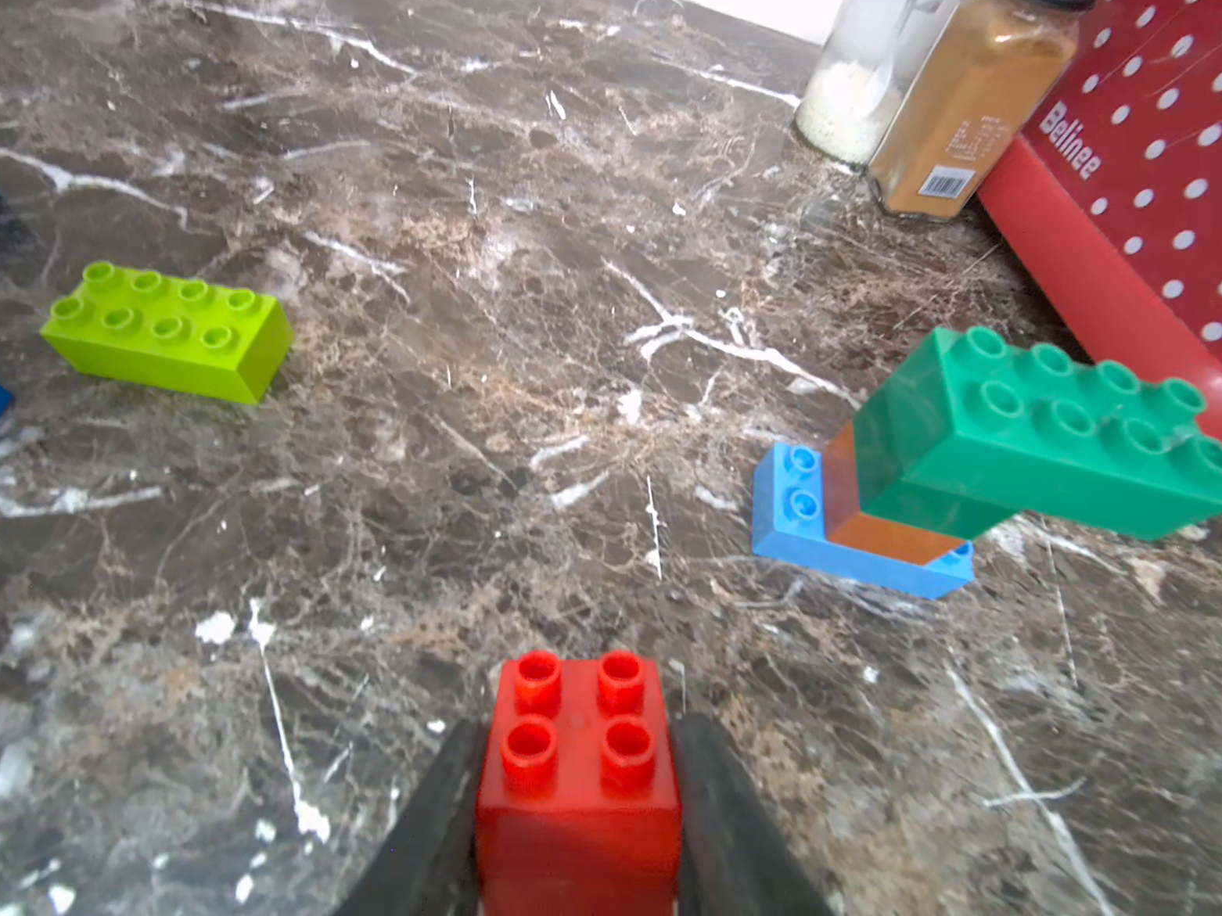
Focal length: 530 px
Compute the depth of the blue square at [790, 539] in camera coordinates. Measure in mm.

167 millimeters

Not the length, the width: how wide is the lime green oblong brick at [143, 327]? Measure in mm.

36 millimeters

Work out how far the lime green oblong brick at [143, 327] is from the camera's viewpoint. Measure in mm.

174 millimeters

